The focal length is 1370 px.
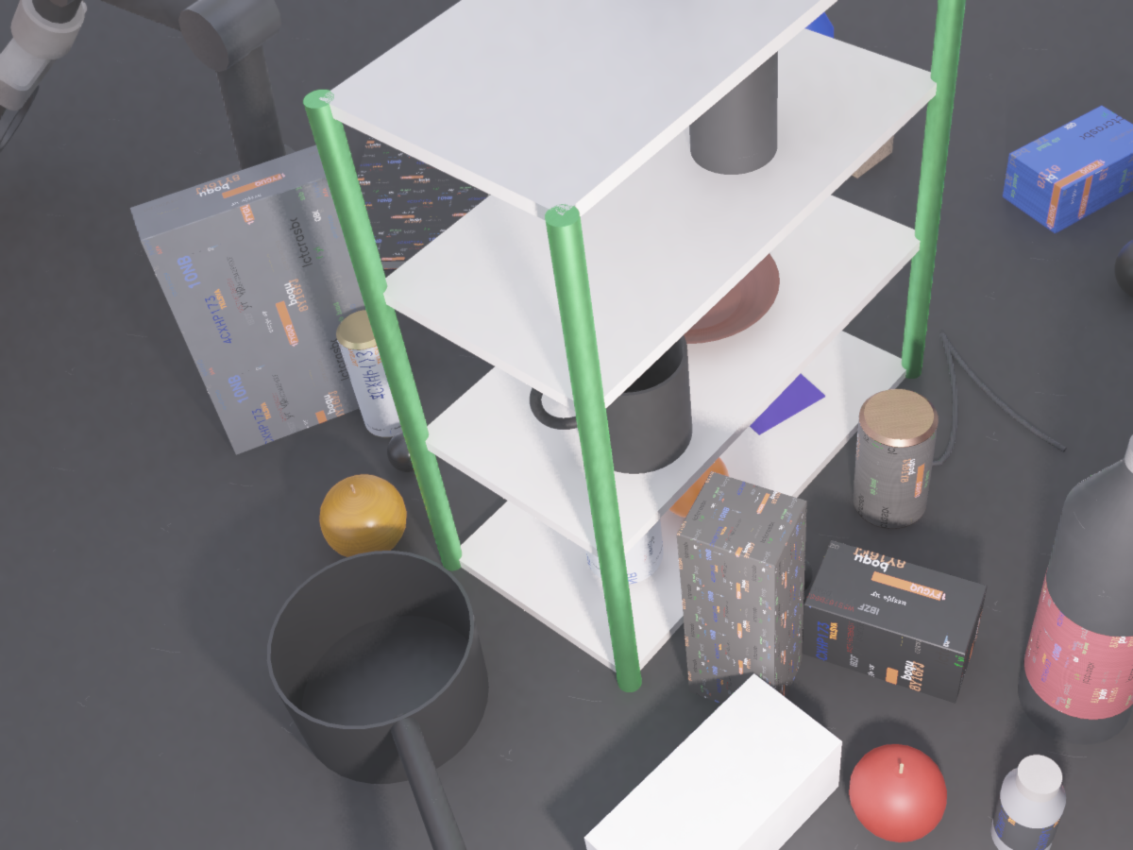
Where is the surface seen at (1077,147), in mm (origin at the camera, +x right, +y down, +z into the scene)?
(547, -297, 1472)

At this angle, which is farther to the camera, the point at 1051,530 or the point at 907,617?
the point at 1051,530

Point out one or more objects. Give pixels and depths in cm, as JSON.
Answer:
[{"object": "bottle", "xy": [1029, 806], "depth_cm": 97.6}]

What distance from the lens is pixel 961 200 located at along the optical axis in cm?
152.6

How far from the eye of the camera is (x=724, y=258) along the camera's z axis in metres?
0.996

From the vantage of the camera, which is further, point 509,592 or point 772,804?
point 509,592

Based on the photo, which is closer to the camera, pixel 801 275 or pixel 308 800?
pixel 308 800

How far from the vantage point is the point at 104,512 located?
53.55 inches

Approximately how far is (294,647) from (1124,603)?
0.656m

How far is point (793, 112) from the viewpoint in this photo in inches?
43.34

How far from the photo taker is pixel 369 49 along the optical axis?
186.1 cm

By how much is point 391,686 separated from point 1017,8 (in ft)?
3.929

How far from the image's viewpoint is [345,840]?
3.609ft

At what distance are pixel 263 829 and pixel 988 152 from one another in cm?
107.4

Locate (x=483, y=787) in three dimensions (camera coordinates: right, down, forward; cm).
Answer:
(-6.7, 29.4, 111.7)

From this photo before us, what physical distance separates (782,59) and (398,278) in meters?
0.386

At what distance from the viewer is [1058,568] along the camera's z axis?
970mm

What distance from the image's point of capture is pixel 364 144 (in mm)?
1718
